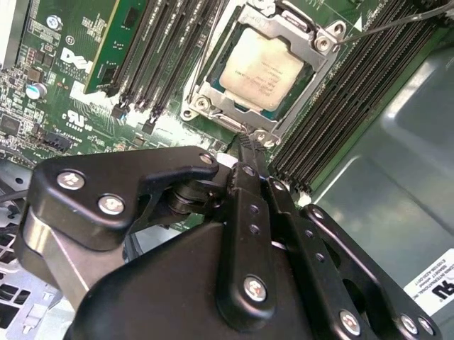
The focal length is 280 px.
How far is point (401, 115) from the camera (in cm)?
18.7
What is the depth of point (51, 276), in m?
0.07
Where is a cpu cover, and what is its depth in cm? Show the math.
Position in the image: (208, 90)
Opposite edges: (207, 46), (313, 92)
Size in pixels = √((313 - 207)² + (92 - 46)²) = 116 px
Physical size ≈ 7.6 cm
Distance = focal length × physical size / size in pixels = 280 × 7.6 / 116 = 18.3 cm
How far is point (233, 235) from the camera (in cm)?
7.6
